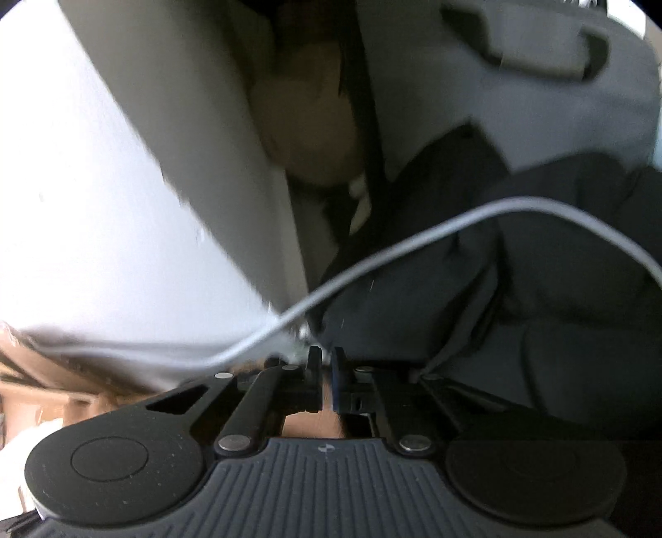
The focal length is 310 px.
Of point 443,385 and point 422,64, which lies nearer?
point 443,385

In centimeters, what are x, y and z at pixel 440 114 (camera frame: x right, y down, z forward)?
(10.7, -16.3, 25.5)

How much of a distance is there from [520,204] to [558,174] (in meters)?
0.06

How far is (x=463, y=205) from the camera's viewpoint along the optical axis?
25.3 centimetres

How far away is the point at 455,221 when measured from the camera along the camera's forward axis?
24.2cm

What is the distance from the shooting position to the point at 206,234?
148mm

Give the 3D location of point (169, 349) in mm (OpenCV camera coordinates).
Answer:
(-134, 56, 225)

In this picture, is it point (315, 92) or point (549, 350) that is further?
point (315, 92)

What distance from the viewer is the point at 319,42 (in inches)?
11.98

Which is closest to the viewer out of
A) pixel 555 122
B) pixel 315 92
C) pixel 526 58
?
pixel 526 58

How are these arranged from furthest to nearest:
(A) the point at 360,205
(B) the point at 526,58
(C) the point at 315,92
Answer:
(A) the point at 360,205, (C) the point at 315,92, (B) the point at 526,58

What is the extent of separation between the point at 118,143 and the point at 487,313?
23.6cm

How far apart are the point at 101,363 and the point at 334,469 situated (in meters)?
0.27

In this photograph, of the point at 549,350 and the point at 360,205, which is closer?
the point at 549,350

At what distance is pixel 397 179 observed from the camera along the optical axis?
293 mm

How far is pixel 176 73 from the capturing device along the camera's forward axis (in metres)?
0.14

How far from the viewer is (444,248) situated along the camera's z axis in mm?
228

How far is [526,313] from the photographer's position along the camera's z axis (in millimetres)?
190

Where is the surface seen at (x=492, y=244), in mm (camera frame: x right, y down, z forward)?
(124, -28, 211)

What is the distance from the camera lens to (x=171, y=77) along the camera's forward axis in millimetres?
133

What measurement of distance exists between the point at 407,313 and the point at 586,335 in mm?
129

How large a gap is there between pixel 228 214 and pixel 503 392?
0.21 meters

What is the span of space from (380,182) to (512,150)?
0.493ft
